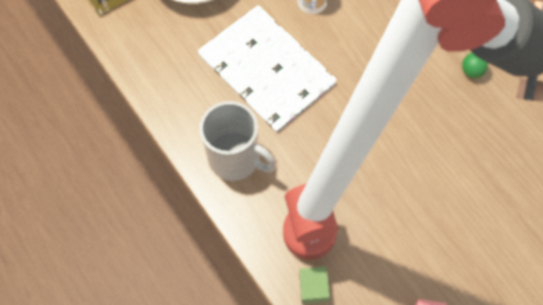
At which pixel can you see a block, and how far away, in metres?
(314,284), 1.155 metres

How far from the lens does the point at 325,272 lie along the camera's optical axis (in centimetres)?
116.1

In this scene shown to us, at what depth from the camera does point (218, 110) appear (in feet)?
3.905

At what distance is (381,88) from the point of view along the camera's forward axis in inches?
30.22

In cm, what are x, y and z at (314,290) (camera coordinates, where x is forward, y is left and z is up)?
(115.2, -6.0, -19.1)

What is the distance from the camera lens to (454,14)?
63.4cm

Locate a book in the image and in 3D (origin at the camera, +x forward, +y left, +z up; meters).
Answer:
[267,68], at (1.305, 0.006, 0.133)

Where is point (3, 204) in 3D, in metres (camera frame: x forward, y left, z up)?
(2.049, 0.636, -0.123)

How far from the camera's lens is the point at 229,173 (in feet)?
4.013

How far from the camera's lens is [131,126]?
2.120 m

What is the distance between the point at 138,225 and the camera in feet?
6.633

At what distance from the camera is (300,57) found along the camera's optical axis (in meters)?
1.311
